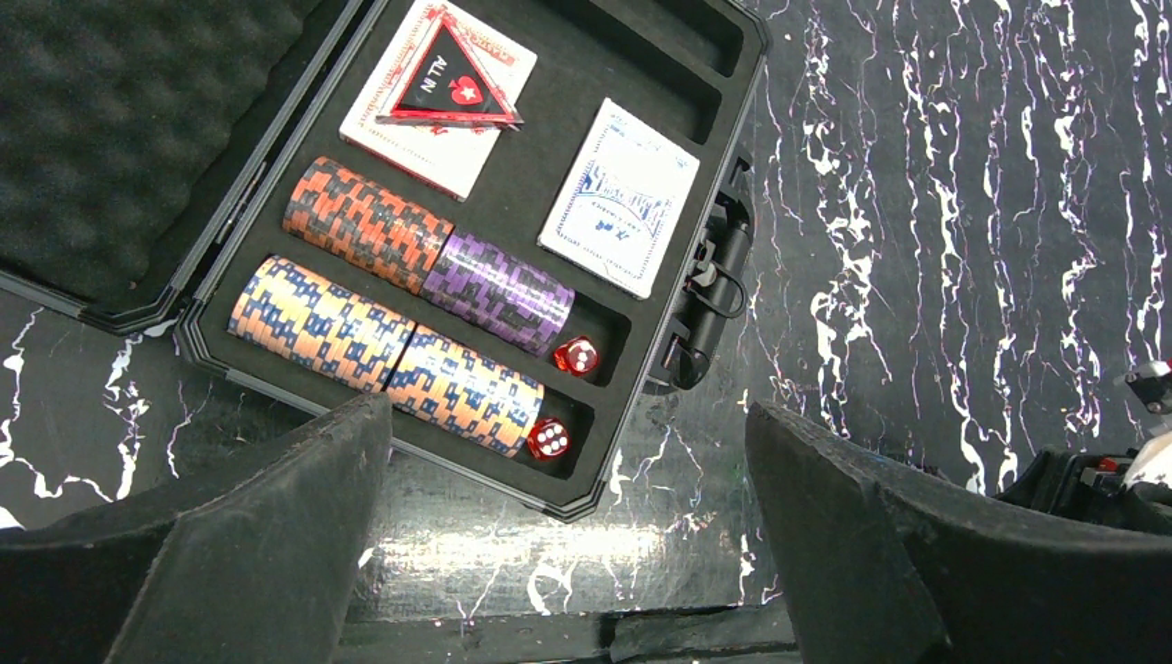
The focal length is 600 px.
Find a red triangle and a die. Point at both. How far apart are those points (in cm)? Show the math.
Red triangle: at (449, 96), depth ≈ 28.8 cm
Die: at (547, 436), depth ≈ 30.4 cm
Offset in the image plane ≈ 17.3 cm
Depth offset = 30.4 - 28.8 = 1.6 cm
Distance = √(offset in the image plane² + depth offset²) = √(17.3² + 1.6²) = 17.4 cm
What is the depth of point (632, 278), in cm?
31.7
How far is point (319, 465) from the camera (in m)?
0.109
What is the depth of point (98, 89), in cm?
22.7
